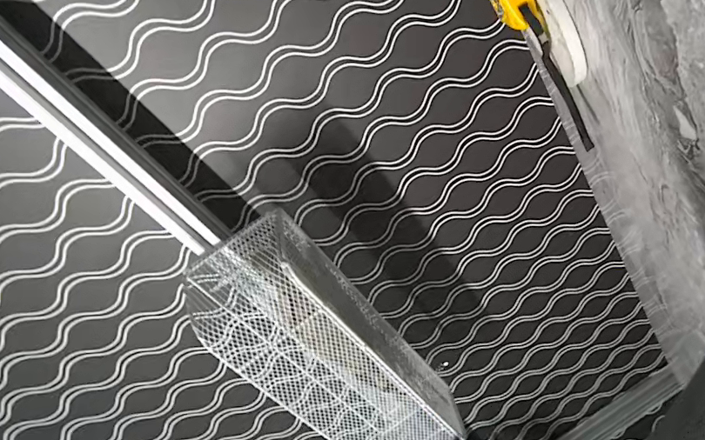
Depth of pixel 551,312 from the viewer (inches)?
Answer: 35.1 in
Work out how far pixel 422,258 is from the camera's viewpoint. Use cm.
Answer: 79.6 cm
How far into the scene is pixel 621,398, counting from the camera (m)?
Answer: 1.056 m
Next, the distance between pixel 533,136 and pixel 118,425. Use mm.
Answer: 652 mm
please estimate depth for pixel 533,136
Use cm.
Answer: 69.5 cm
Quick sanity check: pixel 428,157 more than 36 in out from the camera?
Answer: no
